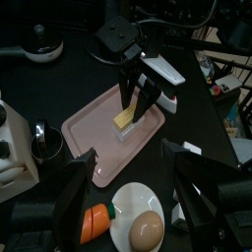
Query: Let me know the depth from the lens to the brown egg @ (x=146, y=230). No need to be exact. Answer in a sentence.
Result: The brown egg @ (x=146, y=230) has a depth from the camera of 0.24 m.
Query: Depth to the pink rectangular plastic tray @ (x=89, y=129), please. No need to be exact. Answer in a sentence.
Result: In camera coordinates, the pink rectangular plastic tray @ (x=89, y=129) has a depth of 0.40 m.
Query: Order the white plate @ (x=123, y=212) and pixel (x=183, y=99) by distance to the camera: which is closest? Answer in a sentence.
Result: Looking at the white plate @ (x=123, y=212) and pixel (x=183, y=99), the camera sits closer to the white plate @ (x=123, y=212).
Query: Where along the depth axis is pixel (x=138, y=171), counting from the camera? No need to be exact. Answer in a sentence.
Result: From where the picture was taken, pixel (x=138, y=171) is about 0.35 m away.
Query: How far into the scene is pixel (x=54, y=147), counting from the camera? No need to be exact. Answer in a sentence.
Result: From the viewpoint of this photo, pixel (x=54, y=147) is 0.35 m away.
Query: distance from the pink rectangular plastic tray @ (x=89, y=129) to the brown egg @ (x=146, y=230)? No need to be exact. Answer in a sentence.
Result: The direct distance between the pink rectangular plastic tray @ (x=89, y=129) and the brown egg @ (x=146, y=230) works out to 0.23 m.
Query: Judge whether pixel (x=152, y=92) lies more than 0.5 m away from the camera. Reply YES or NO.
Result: NO.
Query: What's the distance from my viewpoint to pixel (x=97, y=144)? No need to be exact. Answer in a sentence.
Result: From the lens, pixel (x=97, y=144) is about 0.38 m away.
